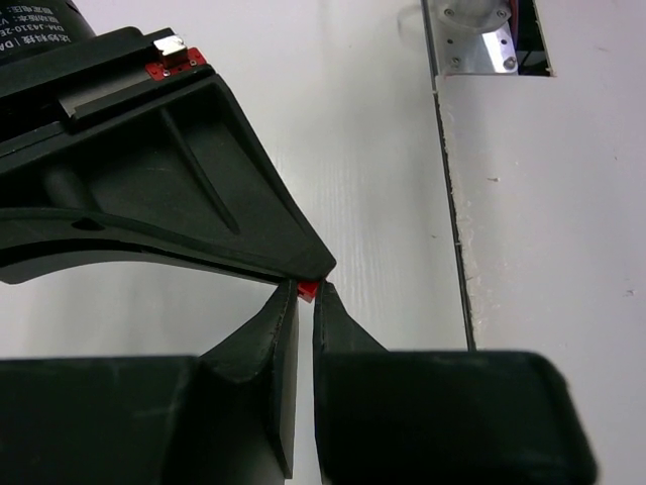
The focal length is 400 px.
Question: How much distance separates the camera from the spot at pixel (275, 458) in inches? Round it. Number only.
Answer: 3

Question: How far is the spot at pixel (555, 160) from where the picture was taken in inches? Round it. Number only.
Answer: 15

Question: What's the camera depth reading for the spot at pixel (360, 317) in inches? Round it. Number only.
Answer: 13

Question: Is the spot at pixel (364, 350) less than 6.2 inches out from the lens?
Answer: Yes.

